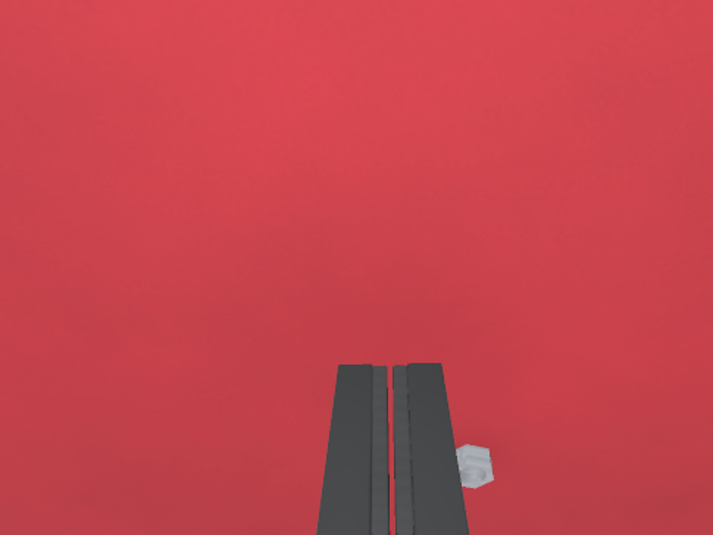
is the camera less than 6.6 cm away from the nut at [474, 459]
True or false?
False.
Point [657, 500]: less than 30 cm from camera? True or false?
True.
Is the camera closer to point [285, 121] than to point [322, 374]? True or false?
True.
Determine whether point [559, 482] or point [460, 2] is closer to the camera.
Point [460, 2].
For this photo, is point [441, 34] or point [466, 277] closer to the camera?
Point [441, 34].
